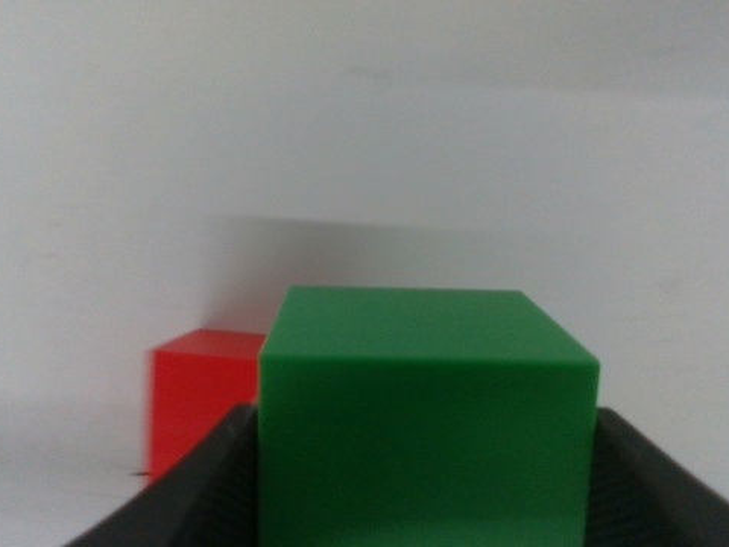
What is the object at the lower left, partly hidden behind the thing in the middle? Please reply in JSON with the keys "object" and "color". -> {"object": "block", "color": "red"}
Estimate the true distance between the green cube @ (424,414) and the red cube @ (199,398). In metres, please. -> Best guess: 0.115 meters.
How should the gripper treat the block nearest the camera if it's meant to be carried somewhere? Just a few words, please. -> Grip its opposite sides firmly.
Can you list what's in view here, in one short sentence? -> A green block between dark gripper fingers and a red block are in view against a pale surface.
